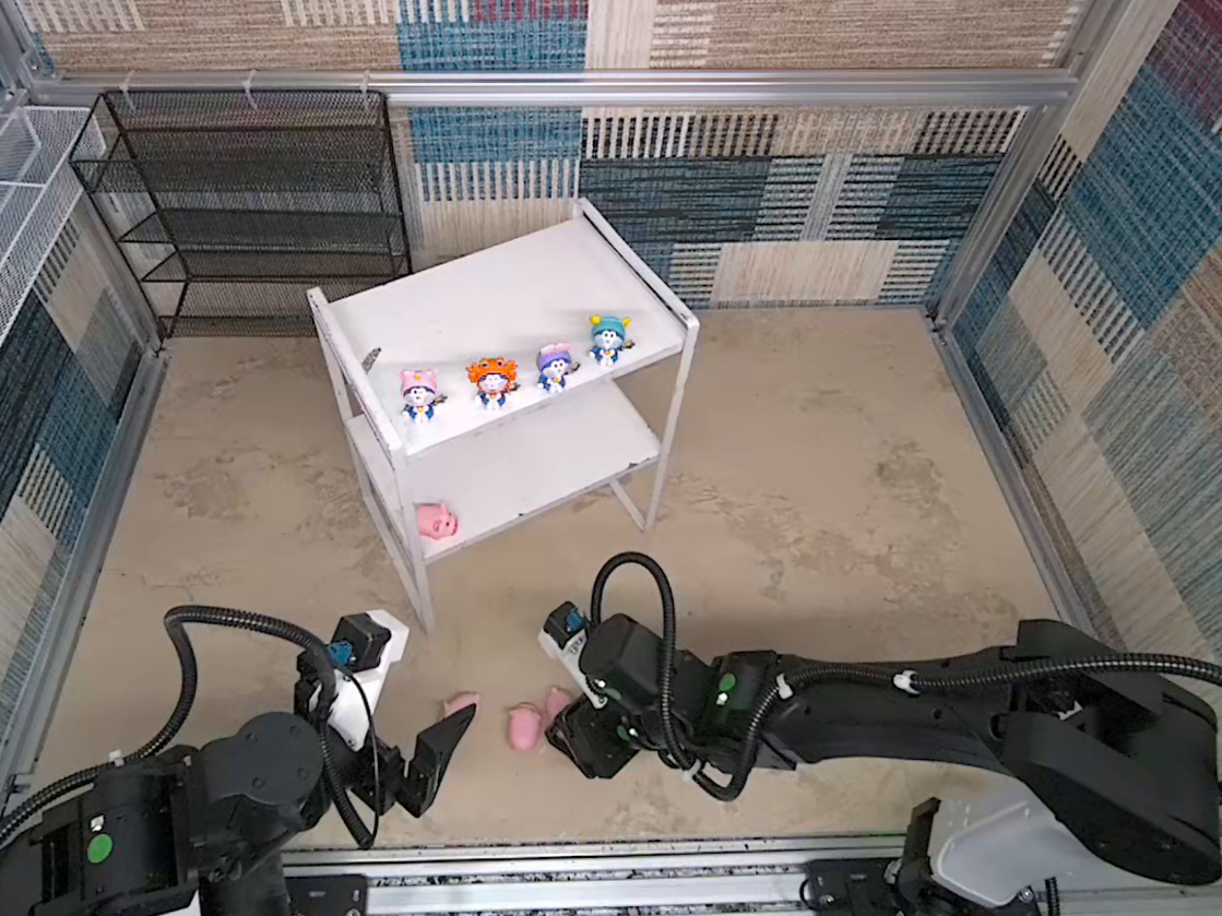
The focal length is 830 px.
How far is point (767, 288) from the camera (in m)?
1.252
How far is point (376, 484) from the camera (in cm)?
80.3
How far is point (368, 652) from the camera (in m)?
0.565
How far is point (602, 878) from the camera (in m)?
0.785
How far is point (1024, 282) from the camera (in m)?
1.087
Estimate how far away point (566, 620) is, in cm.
77.5
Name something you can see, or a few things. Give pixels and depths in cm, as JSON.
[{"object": "teal penguin toy", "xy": [608, 334], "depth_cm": 70.1}, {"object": "purple penguin toy", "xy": [554, 361], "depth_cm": 68.3}, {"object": "orange-haired doll figure", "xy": [493, 378], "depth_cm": 67.1}, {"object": "pink-haired doll figure", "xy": [418, 395], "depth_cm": 66.6}, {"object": "black wire mesh shelf", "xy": [227, 209], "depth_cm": 111.9}, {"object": "white two-tier shelf", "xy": [497, 380], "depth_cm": 67.2}]
